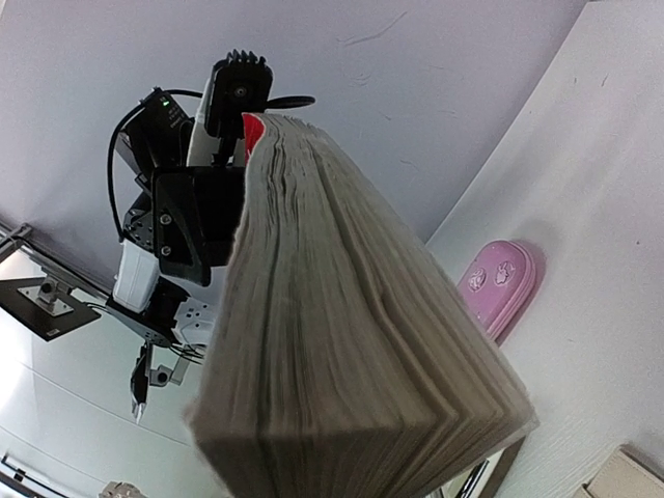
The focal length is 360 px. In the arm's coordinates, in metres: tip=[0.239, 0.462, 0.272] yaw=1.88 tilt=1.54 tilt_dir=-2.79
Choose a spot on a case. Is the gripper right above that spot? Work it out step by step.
Case: pixel (496, 284)
Spot straight below the gripper: (622, 480)
Error right in the picture ≈ -0.003 m
Error up in the picture ≈ 0.248 m
Picture right, in the arm's axes = (cos(yaw), sin(yaw)) = (cos(1.88), sin(1.88)) = (-0.304, 0.953)
Picture up, in the arm's axes = (-sin(yaw), cos(yaw)) = (-0.953, -0.304)
Move = error right · picture right + error up · picture up = -0.003 · (-0.304, 0.953) + 0.248 · (-0.953, -0.304) = (-0.235, -0.078) m
New position = tip + move = (0.239, 0.462) + (-0.235, -0.078) = (0.004, 0.384) m
Length of the move = √((-0.235)² + (-0.078)²) = 0.248 m
Lined up (within 0.02 m)? 0.248 ≥ 0.02, so no
